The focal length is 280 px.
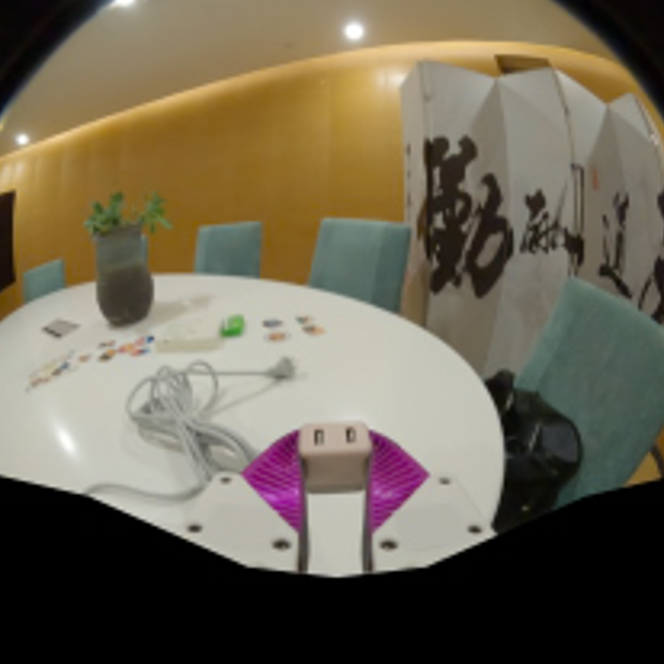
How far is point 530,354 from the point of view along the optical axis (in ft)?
2.004

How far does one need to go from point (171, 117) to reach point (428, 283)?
3.297 meters

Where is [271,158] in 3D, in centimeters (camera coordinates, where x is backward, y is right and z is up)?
(-232.6, -60.6, 168.8)

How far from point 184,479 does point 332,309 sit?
1.918 ft

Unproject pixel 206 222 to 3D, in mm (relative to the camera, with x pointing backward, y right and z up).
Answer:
(-2690, -1375, 1180)

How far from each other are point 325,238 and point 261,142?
72.79 inches

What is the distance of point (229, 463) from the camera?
0.286 m

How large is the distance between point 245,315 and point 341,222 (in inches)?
29.74

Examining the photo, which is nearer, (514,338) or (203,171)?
(514,338)

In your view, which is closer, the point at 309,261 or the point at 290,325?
the point at 290,325

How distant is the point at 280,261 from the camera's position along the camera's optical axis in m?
2.733

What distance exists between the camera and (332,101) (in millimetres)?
1944

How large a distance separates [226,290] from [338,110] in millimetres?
2167

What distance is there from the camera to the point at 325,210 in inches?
94.89

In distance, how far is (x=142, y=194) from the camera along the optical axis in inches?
92.24

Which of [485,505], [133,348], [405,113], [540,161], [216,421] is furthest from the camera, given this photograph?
[405,113]

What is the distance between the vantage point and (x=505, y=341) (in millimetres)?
1267

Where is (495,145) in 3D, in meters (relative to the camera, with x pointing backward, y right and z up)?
(-0.907, 0.755, 0.854)

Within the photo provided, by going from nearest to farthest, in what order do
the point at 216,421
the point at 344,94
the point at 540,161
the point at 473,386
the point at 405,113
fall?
the point at 216,421 < the point at 473,386 < the point at 540,161 < the point at 405,113 < the point at 344,94

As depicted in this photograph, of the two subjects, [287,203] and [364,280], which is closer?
[364,280]

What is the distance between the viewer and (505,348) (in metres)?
1.273

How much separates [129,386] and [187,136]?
3149 mm

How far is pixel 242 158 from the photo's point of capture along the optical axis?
2375 millimetres
